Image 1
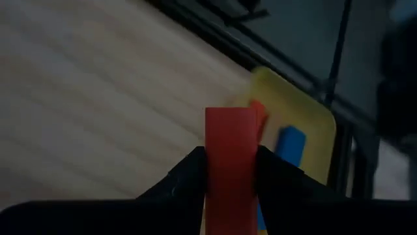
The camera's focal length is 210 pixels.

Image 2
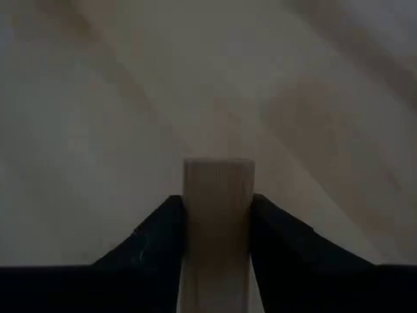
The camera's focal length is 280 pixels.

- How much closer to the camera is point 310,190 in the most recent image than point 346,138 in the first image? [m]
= 0.177
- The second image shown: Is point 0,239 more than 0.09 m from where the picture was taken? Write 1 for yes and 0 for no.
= 1
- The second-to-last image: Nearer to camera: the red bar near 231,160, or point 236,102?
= red bar near 231,160
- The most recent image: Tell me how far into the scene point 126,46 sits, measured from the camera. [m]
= 0.177
